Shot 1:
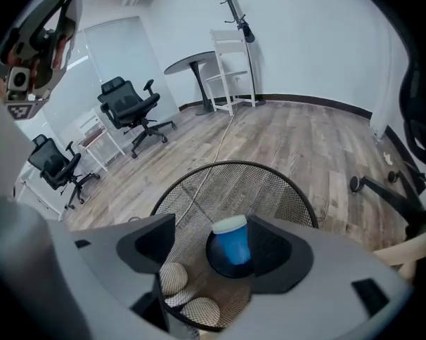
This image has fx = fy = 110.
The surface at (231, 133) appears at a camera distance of 78 cm.
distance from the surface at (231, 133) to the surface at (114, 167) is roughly 141 cm
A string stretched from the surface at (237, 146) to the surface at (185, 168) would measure 34 cm.
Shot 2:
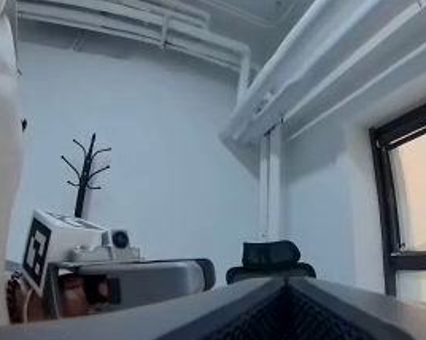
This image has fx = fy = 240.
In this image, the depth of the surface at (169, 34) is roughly 197 cm.
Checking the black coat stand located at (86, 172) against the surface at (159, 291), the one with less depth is the surface at (159, 291).
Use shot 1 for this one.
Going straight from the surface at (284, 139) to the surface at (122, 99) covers 179 cm.
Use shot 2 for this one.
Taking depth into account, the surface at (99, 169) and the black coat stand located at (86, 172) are 17 cm apart.
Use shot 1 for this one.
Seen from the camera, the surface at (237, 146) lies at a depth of 64 cm.
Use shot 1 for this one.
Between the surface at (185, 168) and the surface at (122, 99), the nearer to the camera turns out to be the surface at (185, 168).
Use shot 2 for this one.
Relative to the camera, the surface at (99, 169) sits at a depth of 190 cm.
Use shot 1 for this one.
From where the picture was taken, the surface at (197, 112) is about 144 cm away.
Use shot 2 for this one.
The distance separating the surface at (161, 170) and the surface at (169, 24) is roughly 118 cm.
